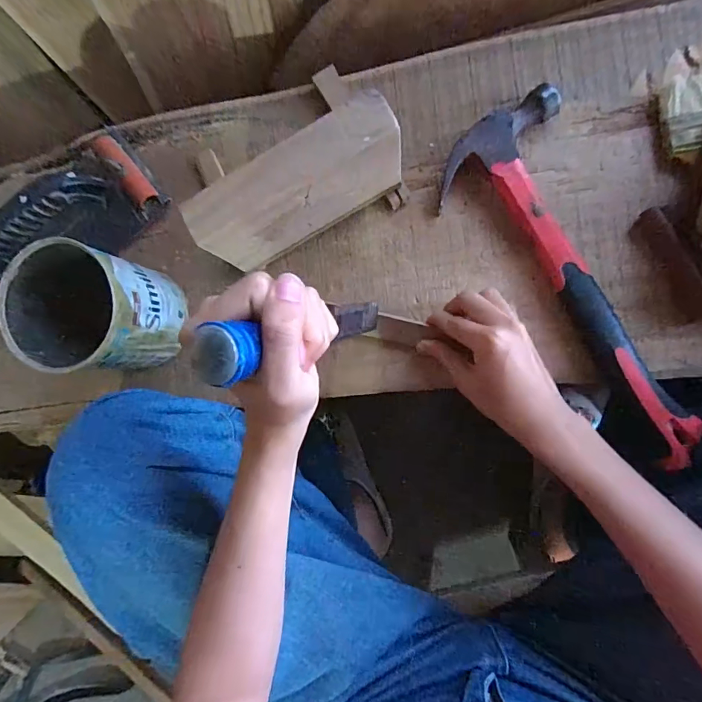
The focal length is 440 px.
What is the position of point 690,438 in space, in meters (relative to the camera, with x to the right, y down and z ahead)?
(0.271, 0.070, 0.350)

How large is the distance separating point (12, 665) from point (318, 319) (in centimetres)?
101.5

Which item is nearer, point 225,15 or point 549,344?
point 549,344

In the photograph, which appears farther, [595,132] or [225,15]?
[225,15]

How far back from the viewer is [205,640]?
0.289 metres

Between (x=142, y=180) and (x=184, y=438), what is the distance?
0.259 m

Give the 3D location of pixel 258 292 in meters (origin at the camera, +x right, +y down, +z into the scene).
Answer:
(-0.043, -0.027, 0.203)

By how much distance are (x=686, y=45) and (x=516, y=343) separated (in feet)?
1.018

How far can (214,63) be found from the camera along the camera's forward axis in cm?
50.3

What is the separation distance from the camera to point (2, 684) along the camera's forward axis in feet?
2.587

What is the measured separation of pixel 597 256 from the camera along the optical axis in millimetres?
386

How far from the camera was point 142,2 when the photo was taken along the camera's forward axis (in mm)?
453

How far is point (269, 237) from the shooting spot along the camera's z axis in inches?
14.32

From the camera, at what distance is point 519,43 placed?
1.313ft

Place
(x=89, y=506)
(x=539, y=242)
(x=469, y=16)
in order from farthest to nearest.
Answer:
(x=469, y=16)
(x=539, y=242)
(x=89, y=506)

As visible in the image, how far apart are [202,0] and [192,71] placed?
0.076 m

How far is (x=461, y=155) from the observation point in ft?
1.254

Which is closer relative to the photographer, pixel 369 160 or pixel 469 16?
pixel 369 160

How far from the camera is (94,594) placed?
33.3cm

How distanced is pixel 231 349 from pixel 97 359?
208 mm

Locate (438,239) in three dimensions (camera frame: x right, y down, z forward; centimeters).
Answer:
(8.0, -10.3, 40.7)

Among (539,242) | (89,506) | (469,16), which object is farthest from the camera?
(469,16)

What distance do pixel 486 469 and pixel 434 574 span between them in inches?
7.29
